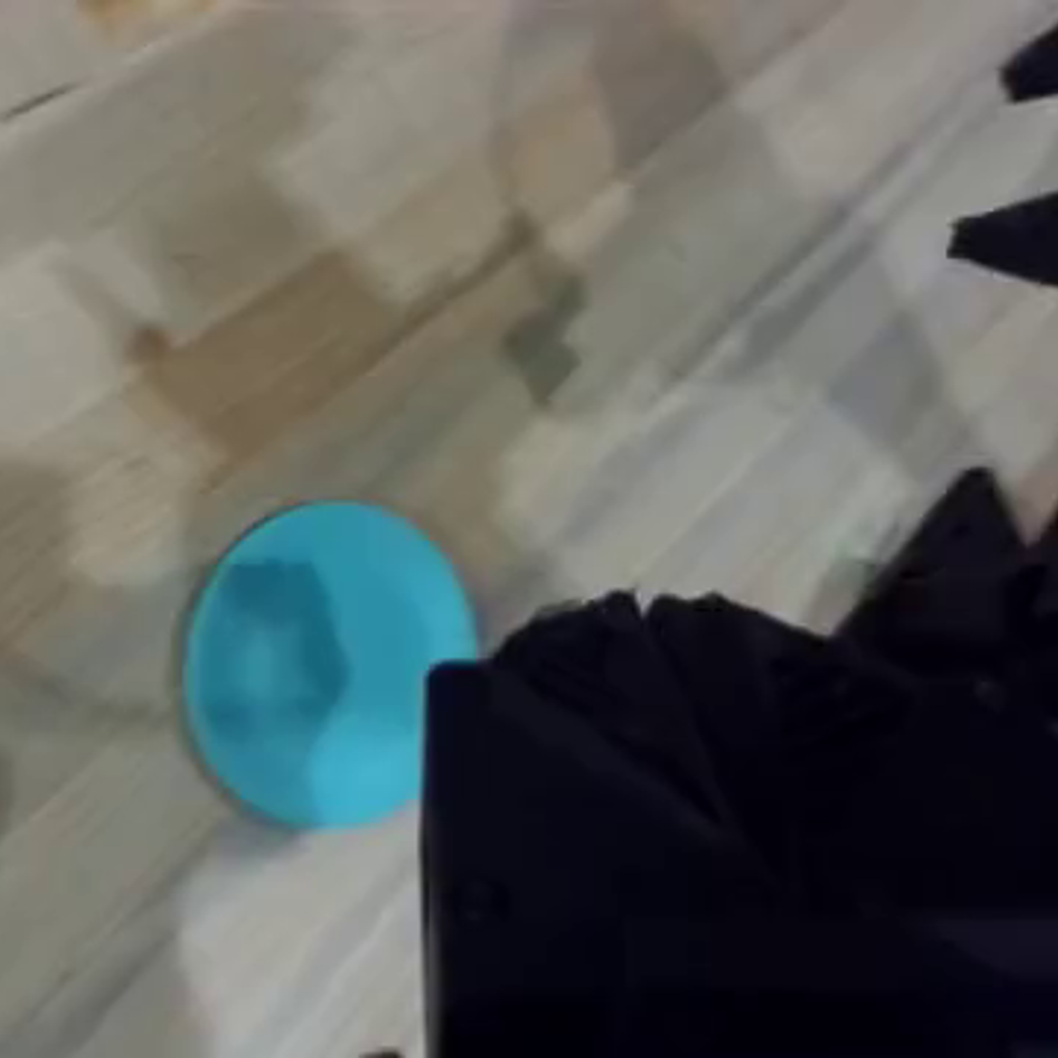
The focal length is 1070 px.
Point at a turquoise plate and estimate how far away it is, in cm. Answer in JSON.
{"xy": [330, 615], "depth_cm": 38.6}
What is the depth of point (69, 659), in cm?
34.4
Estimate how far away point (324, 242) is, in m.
0.40
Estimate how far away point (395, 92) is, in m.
0.42
